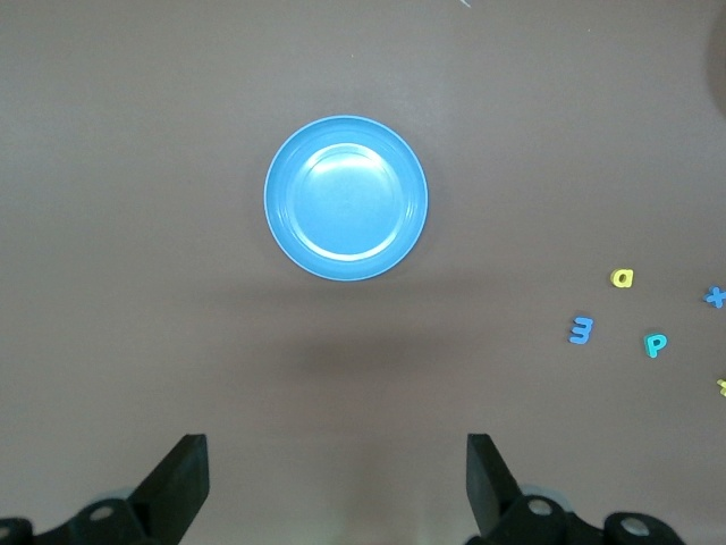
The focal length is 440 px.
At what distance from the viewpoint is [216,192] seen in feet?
1.80

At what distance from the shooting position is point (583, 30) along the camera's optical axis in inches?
20.30

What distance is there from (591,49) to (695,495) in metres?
0.65

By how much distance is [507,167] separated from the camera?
0.55 m

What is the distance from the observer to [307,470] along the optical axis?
0.63 meters

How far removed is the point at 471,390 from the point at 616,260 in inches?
10.13

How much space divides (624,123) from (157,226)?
1.964 ft

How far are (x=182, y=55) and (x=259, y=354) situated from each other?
0.38 metres

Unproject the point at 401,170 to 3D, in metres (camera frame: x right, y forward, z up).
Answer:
(0.042, 0.538, 0.130)

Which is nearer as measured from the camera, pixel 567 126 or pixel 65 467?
pixel 567 126

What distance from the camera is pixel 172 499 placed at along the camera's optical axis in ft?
0.40

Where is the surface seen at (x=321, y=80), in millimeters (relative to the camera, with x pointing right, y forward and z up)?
(-54, 525, 237)

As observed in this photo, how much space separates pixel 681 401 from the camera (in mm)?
614

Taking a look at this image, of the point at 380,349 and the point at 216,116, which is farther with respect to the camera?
the point at 380,349

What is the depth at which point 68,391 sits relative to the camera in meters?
0.60

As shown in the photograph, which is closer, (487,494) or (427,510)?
(487,494)

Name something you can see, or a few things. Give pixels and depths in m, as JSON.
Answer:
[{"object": "blue plate", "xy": [347, 195], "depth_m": 0.547}]

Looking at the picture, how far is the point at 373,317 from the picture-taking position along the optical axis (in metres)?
0.58
